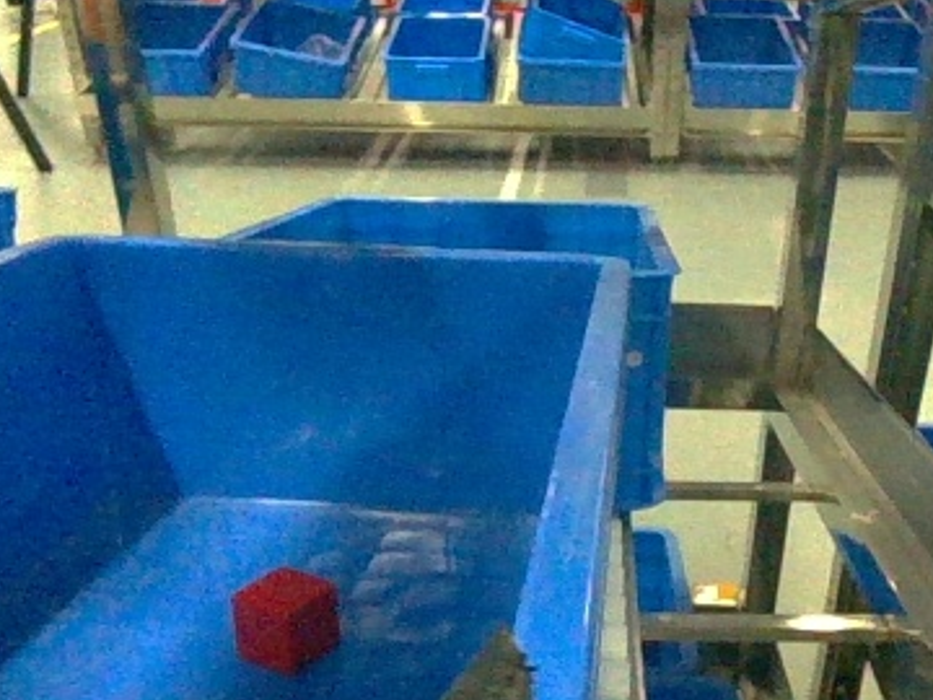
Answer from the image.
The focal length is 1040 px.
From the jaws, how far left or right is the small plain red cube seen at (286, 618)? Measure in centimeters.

left 16.6 centimeters

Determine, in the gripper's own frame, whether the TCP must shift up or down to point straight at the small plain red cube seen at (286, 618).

down

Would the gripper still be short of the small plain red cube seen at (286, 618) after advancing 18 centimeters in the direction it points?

yes

